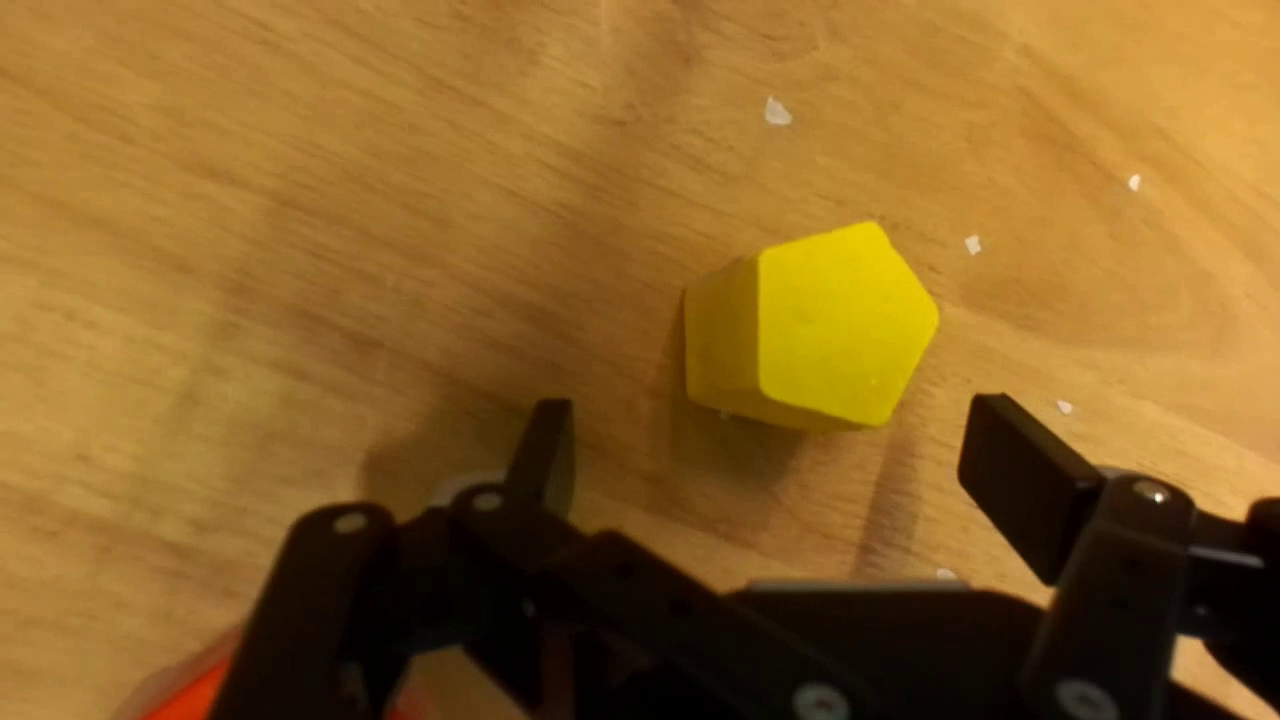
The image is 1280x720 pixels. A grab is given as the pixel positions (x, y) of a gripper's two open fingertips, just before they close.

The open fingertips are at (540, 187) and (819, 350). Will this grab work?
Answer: No

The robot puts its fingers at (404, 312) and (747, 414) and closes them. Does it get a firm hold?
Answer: No

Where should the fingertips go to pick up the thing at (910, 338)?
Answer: [[747, 218], [819, 473]]

